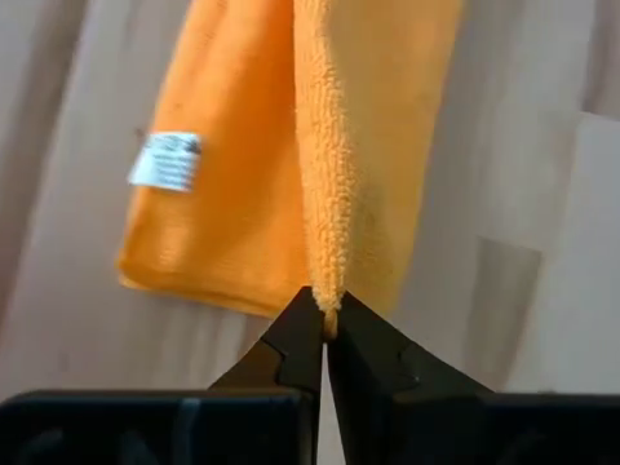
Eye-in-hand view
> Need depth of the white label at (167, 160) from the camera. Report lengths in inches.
Its depth is about 5.9 in.
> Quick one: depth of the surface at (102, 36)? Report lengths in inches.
The surface at (102, 36) sits about 6.6 in away.
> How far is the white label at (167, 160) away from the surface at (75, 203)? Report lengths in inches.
Estimated: 1.8 in.
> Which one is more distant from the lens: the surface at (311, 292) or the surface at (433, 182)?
That would be the surface at (433, 182).
